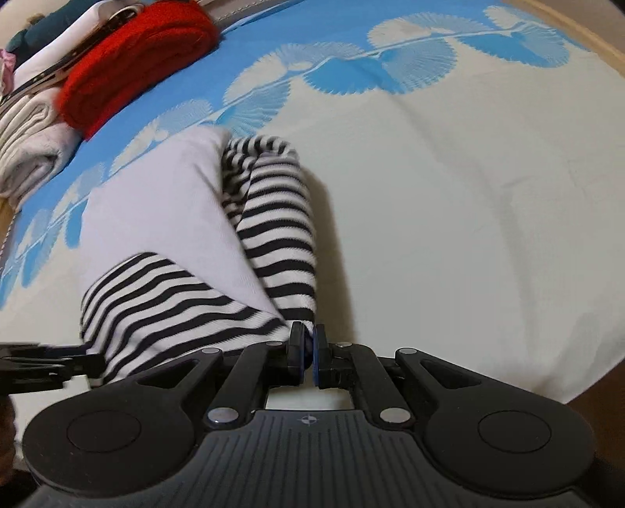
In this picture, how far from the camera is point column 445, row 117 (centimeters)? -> 29.6 centimeters.
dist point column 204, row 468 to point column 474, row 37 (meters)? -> 0.654 meters.
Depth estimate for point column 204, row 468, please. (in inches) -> 1.6 inches.
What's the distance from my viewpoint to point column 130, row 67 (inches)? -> 23.6 inches.
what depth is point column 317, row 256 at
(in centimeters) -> 27.0 centimeters.
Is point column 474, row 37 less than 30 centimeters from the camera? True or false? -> False.
